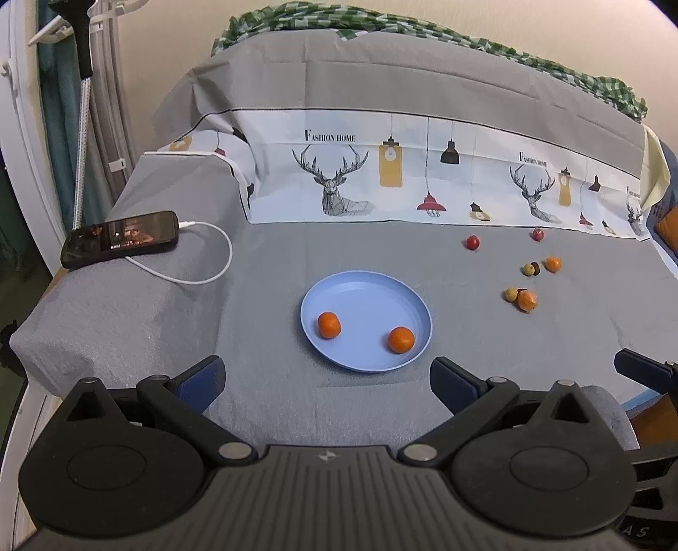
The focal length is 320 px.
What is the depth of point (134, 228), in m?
0.340
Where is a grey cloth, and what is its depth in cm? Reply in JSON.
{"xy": [263, 297], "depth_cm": 50.8}
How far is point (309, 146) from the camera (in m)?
0.706
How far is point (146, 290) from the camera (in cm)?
29.9
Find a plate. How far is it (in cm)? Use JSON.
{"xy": [365, 288], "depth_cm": 52.1}
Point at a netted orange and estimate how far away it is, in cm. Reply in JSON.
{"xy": [526, 300], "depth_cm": 49.5}
